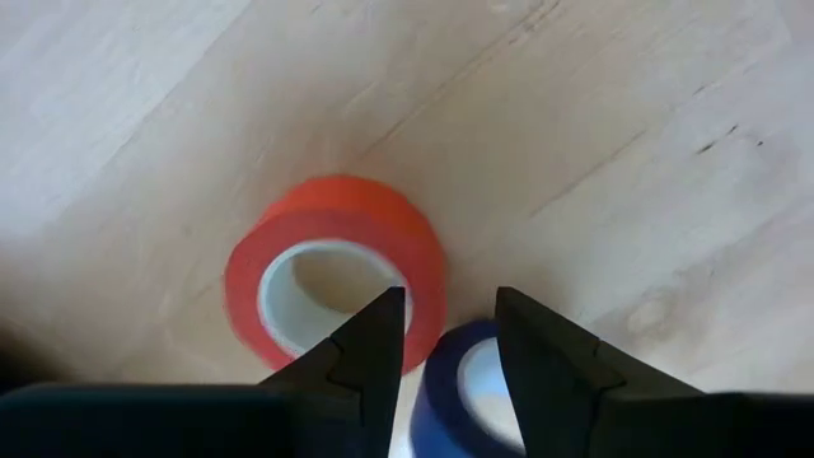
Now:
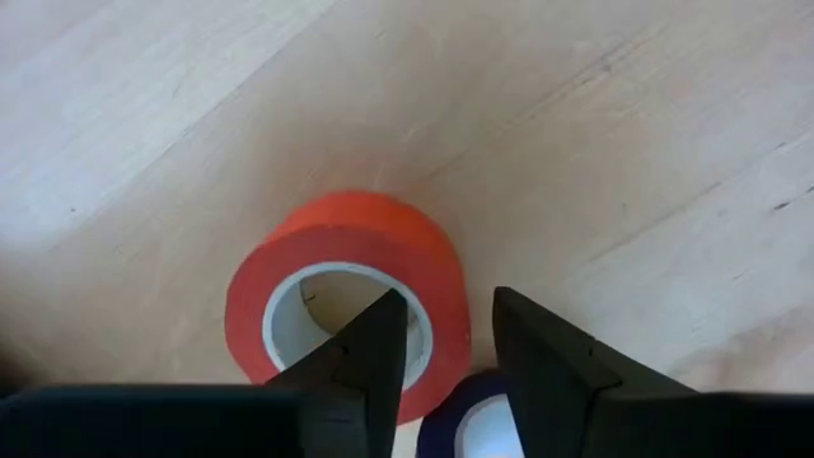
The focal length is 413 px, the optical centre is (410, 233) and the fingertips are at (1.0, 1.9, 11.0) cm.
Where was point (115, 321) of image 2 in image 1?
[107, 299]
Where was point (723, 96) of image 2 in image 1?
[642, 45]
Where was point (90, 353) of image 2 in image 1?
[88, 330]
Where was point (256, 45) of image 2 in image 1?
[200, 30]
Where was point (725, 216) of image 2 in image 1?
[657, 161]
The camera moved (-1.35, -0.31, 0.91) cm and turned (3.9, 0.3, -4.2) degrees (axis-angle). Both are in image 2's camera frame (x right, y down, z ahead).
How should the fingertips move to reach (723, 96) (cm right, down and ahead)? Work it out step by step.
Same point in image 1: (642, 45)
Lens distortion: small
Corrected for the turn = (642, 45) rotated by (-3.9, -0.3, 4.2) degrees = (645, 95)
Shift in x = 645 - 723 = -78 px
Pixels from centre = 645 - 410 = 235 px
Depth = (focal length × move right - pixels from centre × move ahead) / shift = (413 × (-1.35) - 235 × 0.91) / (-78) = (-557.55 - 213.85) / (-78) = -771.4 / (-78) = 9.9 cm
Right of the camera = (x - centre x) × depth / focal length = (723 - 410) × 9.9 / 413 = 7.5 cm
Down from the camera = (y - centre y) × depth / focal length = (96 - 233) × 9.9 / 413 = -3.3 cm
Offset = (right, down, depth) - fingertips = (7.5, -3.3, 9.9) - (1.0, 1.9, 11.0) = (6.5, -5.2, -1.1) cm
Would the fingertips close on that exact spot? no
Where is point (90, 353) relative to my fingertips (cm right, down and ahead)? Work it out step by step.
Same point in image 1: (88, 330)
Lens distortion: small, but the shift is too small to rely on once the turn is undone
Estimated depth ≈ 13.0 cm
Right of the camera = (x - centre x) × depth / focal length = (90 - 410) × 13.0 / 413 = -10.1 cm
Down from the camera = (y - centre y) × depth / focal length = (353 - 233) × 13.0 / 413 = 3.8 cm
Offset = (right, down, depth) - fingertips = (-10.1, 3.8, 13.0) - (1.0, 1.9, 11.0) = (-11.1, 1.9, 2.0) cm
Would the fingertips close on that exact spot? no
